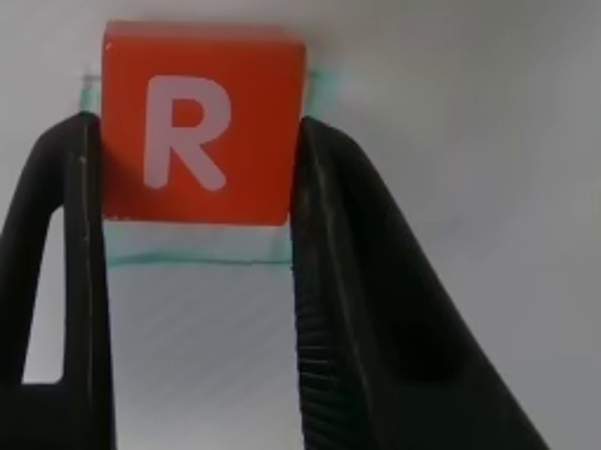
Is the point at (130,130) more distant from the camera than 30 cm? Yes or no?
No.

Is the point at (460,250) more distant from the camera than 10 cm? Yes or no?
Yes.

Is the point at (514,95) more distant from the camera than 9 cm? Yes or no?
Yes.

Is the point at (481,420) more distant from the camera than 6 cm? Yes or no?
Yes.

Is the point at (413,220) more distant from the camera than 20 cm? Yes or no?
No.

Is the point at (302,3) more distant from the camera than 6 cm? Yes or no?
Yes.

